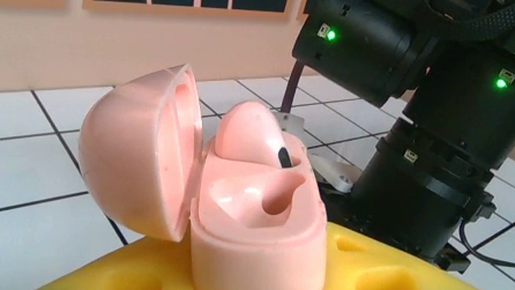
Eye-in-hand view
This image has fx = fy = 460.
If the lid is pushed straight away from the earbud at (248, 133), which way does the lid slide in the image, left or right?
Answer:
left
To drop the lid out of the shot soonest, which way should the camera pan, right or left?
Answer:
right
